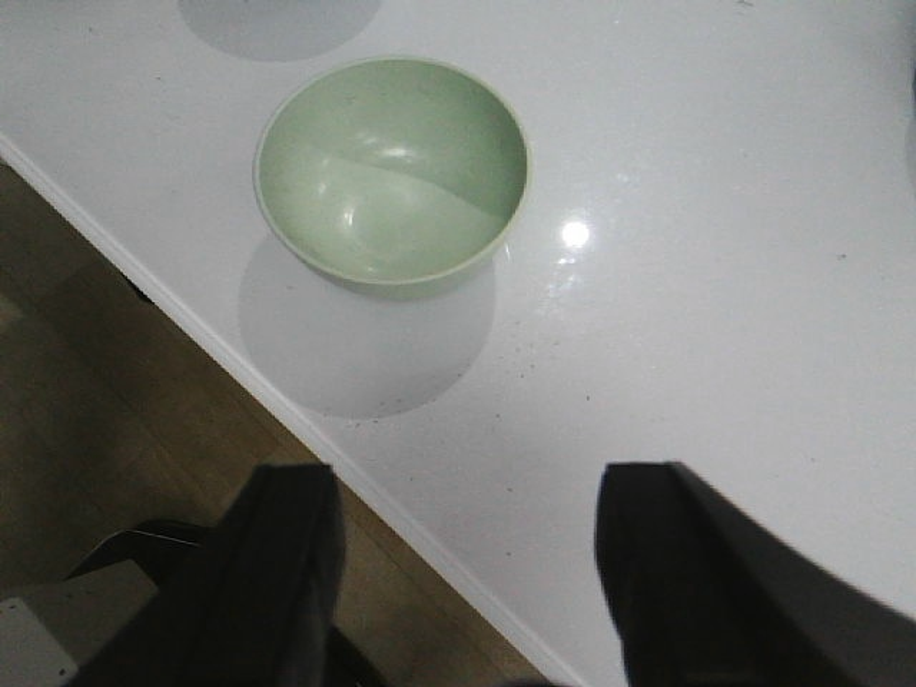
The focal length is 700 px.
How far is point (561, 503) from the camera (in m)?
0.326
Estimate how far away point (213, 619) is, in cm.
7.6
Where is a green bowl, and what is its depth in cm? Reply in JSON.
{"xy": [392, 163], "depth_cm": 40.3}
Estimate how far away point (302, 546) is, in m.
0.088
